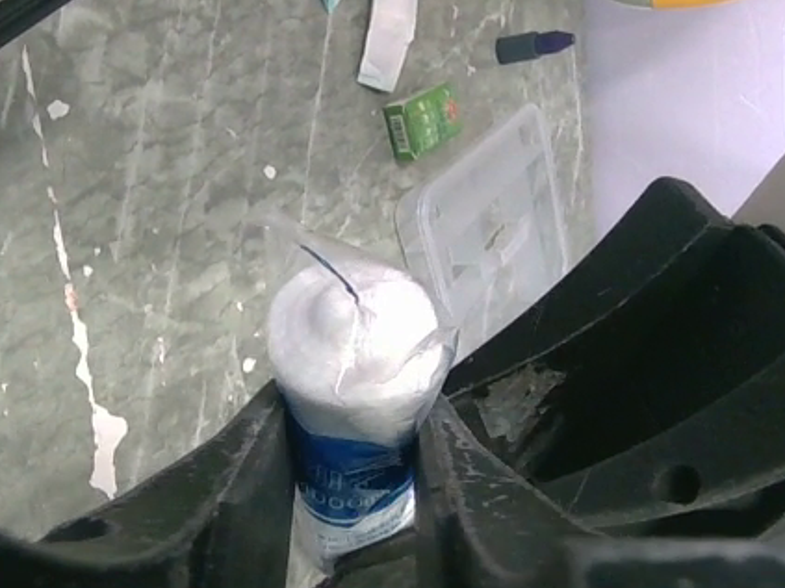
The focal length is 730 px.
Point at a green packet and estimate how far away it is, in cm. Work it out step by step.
Position in the image: (424, 119)
Edge pixels: (414, 96), (432, 149)
Span in the image = √((432 - 414)² + (149 - 96)²) = 56 px
Real span ≈ 3.3 cm
Depth = focal length · real span / span in the image = 730 · 3.3 / 56 = 43.0 cm
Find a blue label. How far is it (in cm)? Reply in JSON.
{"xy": [349, 479], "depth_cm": 13.7}
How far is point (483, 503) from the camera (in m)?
0.08
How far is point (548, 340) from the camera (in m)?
0.18
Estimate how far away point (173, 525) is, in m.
0.08
